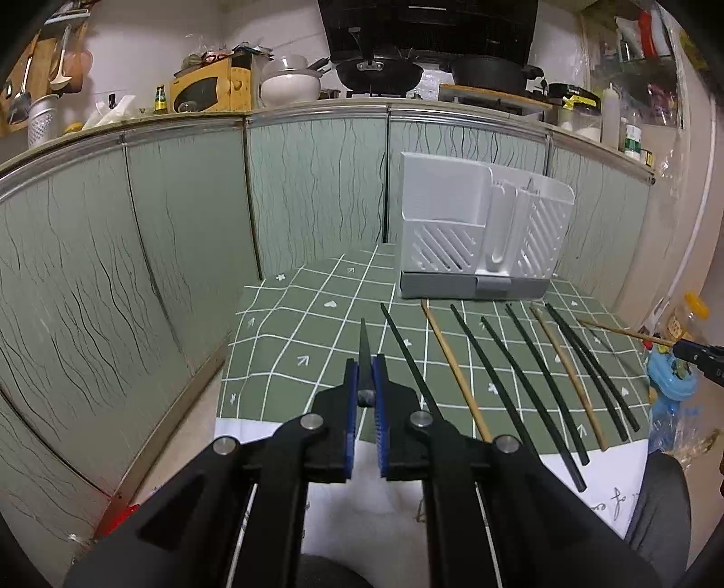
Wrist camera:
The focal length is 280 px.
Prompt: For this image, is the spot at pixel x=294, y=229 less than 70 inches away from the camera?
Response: Yes

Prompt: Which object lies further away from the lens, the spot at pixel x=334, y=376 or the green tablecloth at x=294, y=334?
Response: green tablecloth at x=294, y=334

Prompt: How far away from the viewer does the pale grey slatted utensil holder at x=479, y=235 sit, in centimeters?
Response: 32.1

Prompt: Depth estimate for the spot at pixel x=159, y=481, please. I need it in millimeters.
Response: 466

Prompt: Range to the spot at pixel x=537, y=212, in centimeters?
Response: 29.5

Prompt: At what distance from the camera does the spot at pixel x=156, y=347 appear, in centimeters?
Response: 53.4

